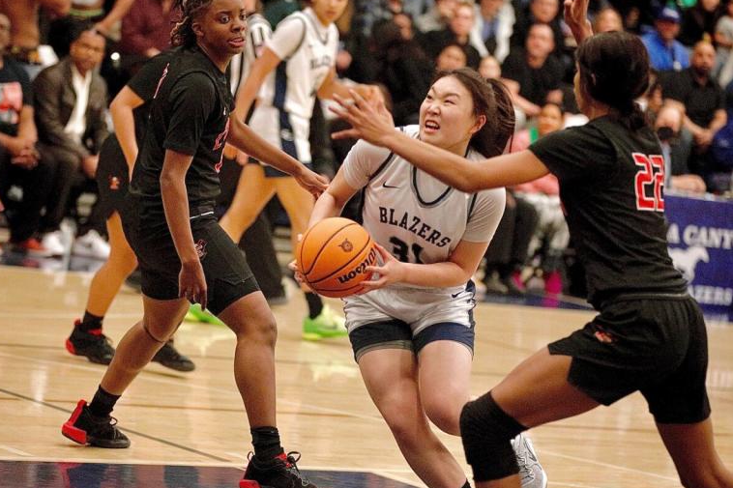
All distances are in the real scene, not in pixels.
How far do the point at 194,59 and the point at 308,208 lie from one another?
427 cm

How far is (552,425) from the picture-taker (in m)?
7.65

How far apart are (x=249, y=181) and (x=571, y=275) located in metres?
6.14

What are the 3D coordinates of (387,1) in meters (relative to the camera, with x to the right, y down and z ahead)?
(0.24, -2.80, 15.59)

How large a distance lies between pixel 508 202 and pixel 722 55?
270 inches

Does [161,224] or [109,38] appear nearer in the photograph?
[161,224]

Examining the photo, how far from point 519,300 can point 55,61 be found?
5.13 metres

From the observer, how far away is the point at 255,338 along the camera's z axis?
515cm

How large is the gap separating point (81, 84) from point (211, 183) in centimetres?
772

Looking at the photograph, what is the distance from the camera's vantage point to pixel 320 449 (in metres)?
6.28

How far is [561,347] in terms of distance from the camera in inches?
162

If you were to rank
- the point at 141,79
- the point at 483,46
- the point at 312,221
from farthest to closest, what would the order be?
the point at 483,46
the point at 141,79
the point at 312,221

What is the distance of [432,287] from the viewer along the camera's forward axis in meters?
4.87

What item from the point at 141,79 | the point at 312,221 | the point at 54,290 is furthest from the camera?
the point at 54,290

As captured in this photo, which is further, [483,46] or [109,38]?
[483,46]

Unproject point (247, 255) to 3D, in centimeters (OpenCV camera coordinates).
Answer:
(-96, 9, 1079)

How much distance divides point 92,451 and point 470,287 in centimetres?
177

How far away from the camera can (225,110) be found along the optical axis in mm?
5257

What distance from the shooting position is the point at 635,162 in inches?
162

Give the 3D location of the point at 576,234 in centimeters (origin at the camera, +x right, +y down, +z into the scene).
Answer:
(66, -3, 422)

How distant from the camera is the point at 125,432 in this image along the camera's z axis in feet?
20.2

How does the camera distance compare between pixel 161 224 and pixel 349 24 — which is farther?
pixel 349 24

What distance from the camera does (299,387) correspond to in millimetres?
7794
